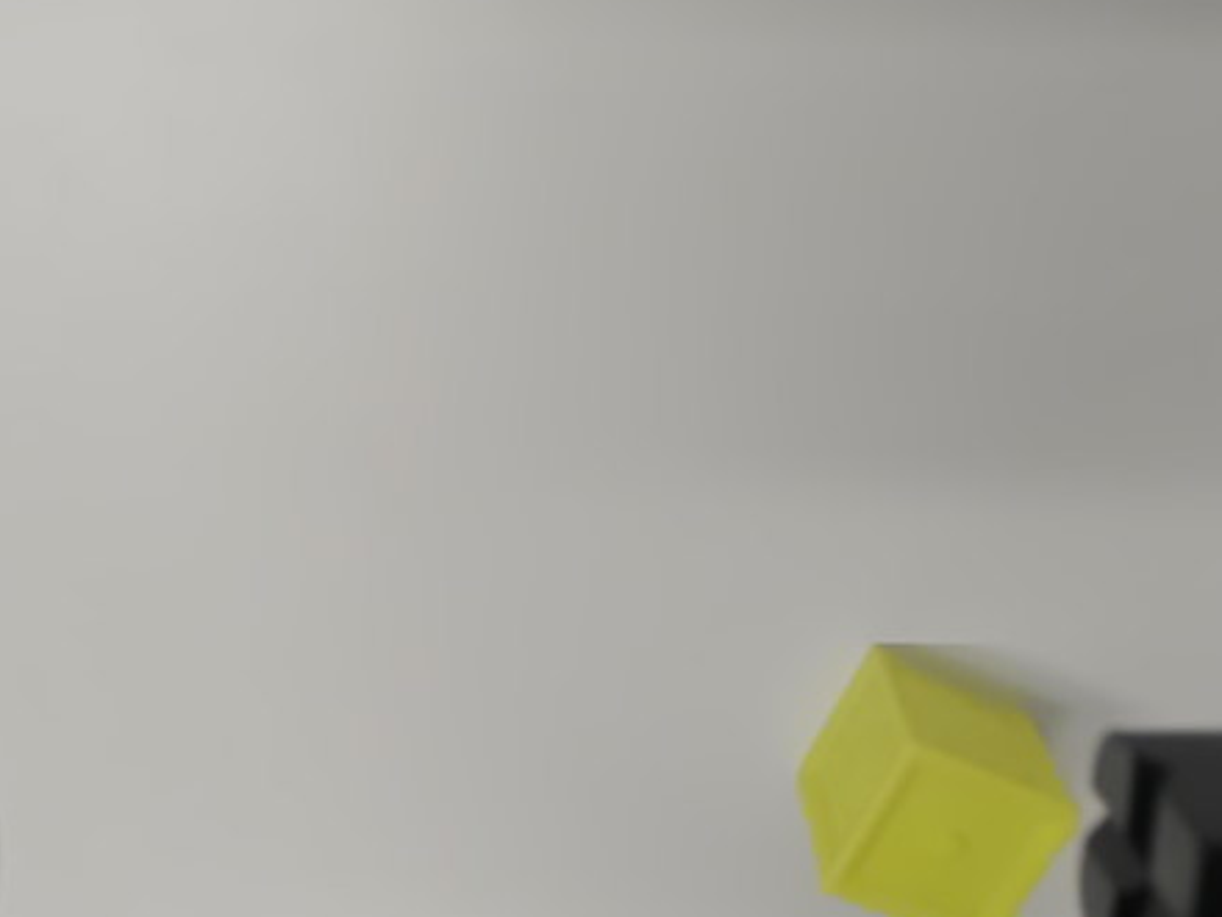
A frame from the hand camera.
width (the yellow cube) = 7 centimeters
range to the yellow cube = 39 centimeters
